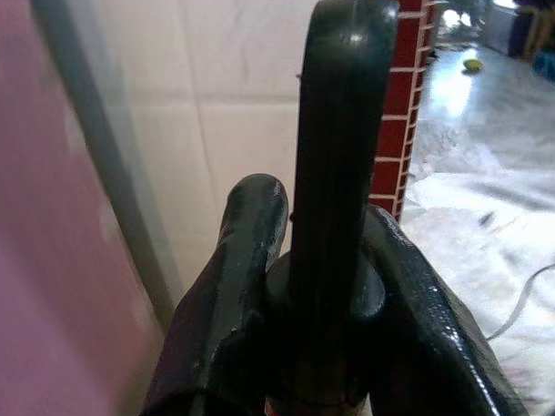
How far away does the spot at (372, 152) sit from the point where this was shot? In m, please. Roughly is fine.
The camera is 0.06 m from the spot at (372, 152).

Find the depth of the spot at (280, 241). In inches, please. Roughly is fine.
3 in, roughly.

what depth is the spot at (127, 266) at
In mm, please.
It's about 451 mm away.

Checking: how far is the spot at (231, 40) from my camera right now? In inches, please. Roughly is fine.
Roughly 14 in from the viewpoint.

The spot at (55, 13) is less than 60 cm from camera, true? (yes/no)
yes

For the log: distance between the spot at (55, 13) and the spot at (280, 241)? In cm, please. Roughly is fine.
44 cm

